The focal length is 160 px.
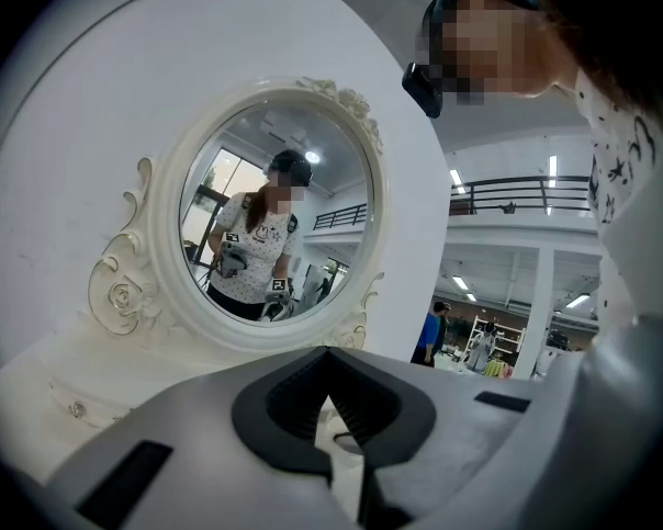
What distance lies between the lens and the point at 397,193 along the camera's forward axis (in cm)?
52.8

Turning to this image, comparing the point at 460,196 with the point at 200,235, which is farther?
the point at 460,196

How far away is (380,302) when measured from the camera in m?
0.522

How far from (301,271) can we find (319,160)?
279mm

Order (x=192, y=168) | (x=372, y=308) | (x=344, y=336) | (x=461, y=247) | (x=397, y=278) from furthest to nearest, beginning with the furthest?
(x=461, y=247)
(x=397, y=278)
(x=372, y=308)
(x=344, y=336)
(x=192, y=168)

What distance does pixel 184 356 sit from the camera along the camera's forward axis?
22.7 centimetres

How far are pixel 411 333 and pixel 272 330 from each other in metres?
0.713

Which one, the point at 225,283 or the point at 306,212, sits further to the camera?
the point at 306,212

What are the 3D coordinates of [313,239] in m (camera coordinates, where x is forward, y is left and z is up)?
(0.391, 0.043, 0.061)

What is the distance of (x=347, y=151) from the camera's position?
1.345ft

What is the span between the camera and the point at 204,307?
243 millimetres

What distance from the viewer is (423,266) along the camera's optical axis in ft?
2.391

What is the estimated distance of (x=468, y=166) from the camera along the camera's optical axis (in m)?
3.754

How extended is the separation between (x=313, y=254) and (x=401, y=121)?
67.4 centimetres

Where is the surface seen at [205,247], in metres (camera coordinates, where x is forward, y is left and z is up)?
(0.265, 0.235, 0.033)

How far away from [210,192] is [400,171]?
585 mm

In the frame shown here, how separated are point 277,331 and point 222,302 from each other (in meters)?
0.131

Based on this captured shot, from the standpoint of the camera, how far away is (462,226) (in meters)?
2.670

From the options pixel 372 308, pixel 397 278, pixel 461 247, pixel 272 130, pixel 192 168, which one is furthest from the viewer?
pixel 461 247

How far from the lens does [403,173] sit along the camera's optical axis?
1.785ft

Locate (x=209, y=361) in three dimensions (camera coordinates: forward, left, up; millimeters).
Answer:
(254, 241, -191)

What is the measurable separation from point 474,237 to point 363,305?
10.954ft

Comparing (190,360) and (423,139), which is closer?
(190,360)
